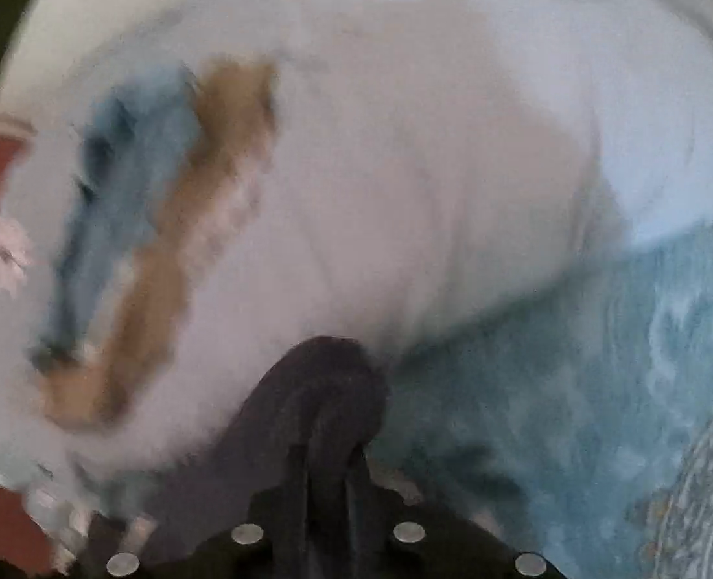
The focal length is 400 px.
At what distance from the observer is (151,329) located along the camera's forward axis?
0.920 ft

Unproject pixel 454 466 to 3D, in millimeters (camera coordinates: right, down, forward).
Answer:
(47, 80, 167)

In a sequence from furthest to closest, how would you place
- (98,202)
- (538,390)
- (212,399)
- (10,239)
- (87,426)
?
(10,239) → (98,202) → (87,426) → (212,399) → (538,390)

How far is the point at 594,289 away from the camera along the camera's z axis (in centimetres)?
15.2

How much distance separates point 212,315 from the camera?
0.245 metres

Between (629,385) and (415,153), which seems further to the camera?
(415,153)

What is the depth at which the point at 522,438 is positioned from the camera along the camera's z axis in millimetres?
153

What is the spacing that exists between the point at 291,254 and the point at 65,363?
0.358 meters

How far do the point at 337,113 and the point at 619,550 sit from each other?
26.8 cm

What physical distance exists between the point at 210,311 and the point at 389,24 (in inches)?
9.24

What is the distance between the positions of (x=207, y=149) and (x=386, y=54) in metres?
0.156

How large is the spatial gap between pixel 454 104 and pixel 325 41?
0.561 ft

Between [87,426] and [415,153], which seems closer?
[415,153]

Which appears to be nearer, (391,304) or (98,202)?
(391,304)

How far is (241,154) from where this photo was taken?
0.278 metres

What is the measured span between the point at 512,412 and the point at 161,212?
29.1 cm

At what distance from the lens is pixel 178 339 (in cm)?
26.8

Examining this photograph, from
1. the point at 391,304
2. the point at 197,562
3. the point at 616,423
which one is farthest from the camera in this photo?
the point at 391,304

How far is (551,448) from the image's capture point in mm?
143

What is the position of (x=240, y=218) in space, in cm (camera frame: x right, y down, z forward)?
(-7.4, -4.7, 24.7)

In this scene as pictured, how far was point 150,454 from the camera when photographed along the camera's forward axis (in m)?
0.290

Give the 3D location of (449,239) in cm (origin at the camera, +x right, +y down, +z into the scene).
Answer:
(4.0, -2.2, 16.6)

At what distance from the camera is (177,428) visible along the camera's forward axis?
0.862 feet
